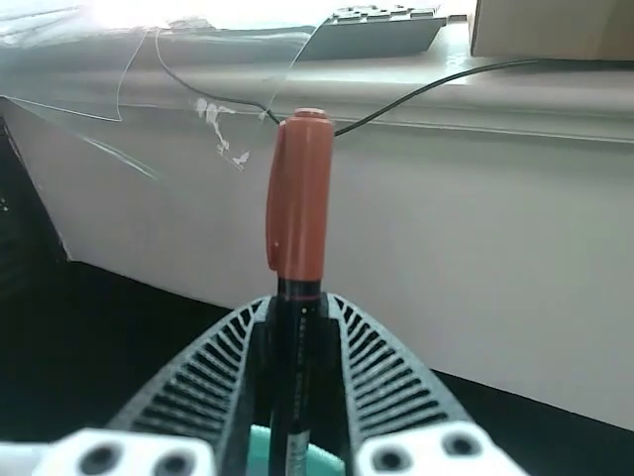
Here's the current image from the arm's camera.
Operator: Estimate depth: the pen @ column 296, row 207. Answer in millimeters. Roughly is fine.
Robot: 121 mm.
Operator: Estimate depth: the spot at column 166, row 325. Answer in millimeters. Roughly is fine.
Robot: 547 mm.
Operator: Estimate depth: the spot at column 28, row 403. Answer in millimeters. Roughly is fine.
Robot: 472 mm.
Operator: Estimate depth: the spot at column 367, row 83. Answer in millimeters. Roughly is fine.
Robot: 281 mm.
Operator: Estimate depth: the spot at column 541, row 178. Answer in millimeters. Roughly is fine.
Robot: 276 mm.
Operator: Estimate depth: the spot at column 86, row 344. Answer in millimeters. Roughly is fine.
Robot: 538 mm.
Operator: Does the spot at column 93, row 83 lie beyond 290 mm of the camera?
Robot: Yes.
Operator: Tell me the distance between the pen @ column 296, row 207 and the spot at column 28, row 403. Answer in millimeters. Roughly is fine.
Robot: 494 mm.
